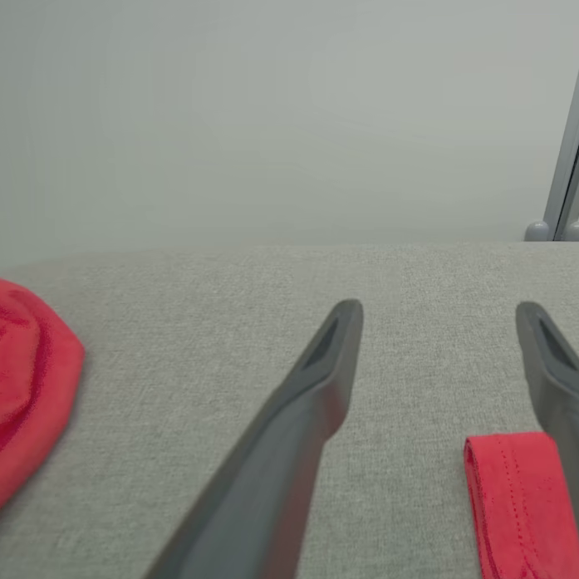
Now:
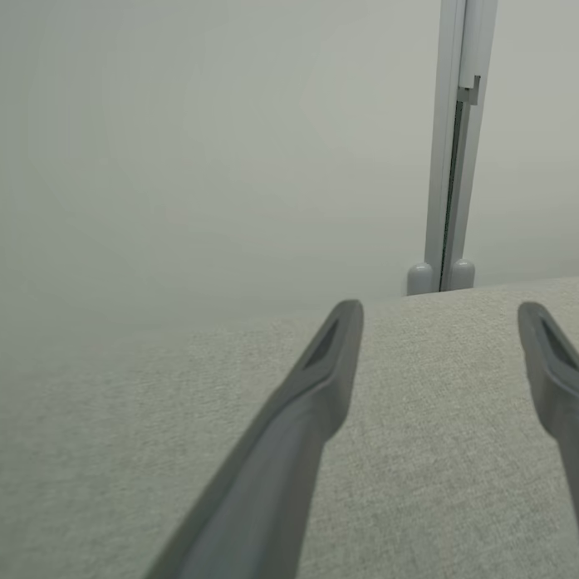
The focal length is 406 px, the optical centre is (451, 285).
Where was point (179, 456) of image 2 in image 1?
[425, 312]
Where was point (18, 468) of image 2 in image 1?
[330, 306]
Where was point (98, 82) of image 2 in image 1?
[316, 49]
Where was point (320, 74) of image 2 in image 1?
[484, 47]
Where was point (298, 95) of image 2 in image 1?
[464, 66]
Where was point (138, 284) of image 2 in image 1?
[317, 213]
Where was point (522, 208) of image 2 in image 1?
out of view
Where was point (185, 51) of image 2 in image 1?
[383, 26]
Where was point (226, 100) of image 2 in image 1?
[407, 68]
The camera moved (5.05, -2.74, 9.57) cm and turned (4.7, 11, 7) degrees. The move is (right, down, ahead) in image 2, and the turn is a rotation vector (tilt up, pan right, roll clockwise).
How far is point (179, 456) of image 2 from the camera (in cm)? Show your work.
Same point in image 1: (425, 312)
Lens distortion: too large to triangulate
Depth ≈ 17.0 cm
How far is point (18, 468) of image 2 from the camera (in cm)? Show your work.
Same point in image 1: (330, 306)
Lens distortion: too large to triangulate
Depth ≈ 15.9 cm
